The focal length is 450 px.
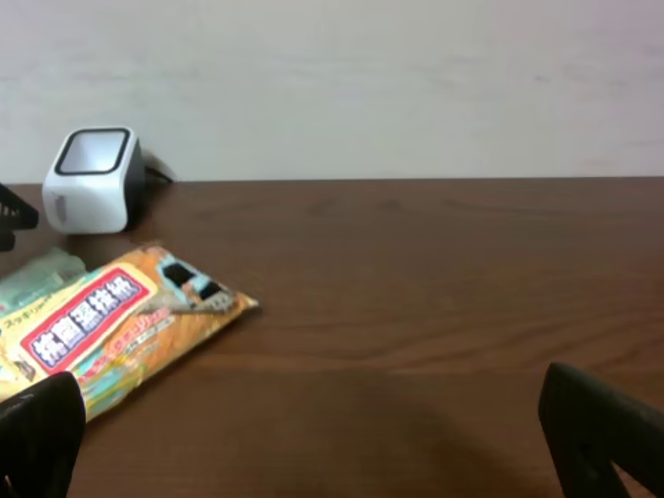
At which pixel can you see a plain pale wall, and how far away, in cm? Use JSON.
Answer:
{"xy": [419, 83], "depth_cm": 55.4}

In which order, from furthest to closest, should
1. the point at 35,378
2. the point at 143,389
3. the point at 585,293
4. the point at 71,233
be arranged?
the point at 71,233
the point at 585,293
the point at 143,389
the point at 35,378

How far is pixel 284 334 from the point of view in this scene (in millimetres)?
350

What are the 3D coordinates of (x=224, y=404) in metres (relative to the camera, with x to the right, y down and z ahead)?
(-0.071, 0.102, 0.291)

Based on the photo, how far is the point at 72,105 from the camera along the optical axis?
1.797ft

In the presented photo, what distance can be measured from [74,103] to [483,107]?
1.697 ft

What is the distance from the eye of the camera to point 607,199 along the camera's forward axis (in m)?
0.558

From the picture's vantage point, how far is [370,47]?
0.531 metres

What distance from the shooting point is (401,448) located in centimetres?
26.7

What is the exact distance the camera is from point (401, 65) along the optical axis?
54.3cm

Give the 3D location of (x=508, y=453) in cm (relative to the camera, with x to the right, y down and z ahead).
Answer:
(10.2, 11.9, 26.6)

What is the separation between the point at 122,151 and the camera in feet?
1.604

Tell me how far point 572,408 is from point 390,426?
0.208m

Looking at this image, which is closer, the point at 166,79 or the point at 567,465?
the point at 567,465

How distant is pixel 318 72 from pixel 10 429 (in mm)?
534

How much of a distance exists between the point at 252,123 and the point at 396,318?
0.335 metres

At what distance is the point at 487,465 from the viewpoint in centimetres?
25.9

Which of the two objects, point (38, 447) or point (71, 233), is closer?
point (38, 447)
